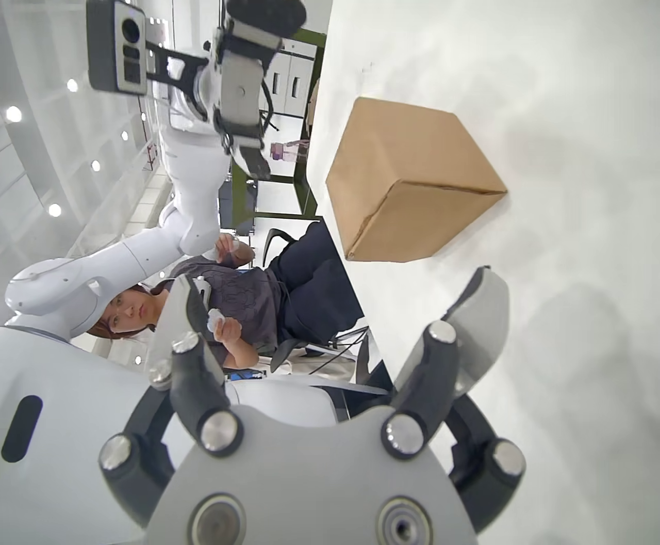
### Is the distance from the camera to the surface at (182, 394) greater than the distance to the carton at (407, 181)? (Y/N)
N.

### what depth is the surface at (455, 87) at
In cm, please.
17.4 centimeters.

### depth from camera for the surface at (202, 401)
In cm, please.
6.4 centimeters.

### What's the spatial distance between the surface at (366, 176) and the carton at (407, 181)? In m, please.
0.033 meters.

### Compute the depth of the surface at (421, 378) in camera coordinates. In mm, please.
69 millimeters.

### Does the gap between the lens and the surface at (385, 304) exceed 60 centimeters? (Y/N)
N.

